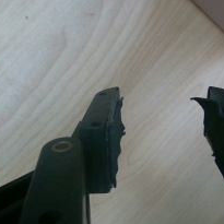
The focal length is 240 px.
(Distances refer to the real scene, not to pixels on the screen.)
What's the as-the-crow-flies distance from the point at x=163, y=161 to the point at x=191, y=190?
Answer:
4.2 centimeters.
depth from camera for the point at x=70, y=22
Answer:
22.7 centimeters.
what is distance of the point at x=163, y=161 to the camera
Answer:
22.5 centimeters.
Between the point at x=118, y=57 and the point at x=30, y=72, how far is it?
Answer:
8.1 centimeters.
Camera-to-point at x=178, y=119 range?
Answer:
22.3 centimeters.
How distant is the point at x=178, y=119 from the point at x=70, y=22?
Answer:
13.6 centimeters.
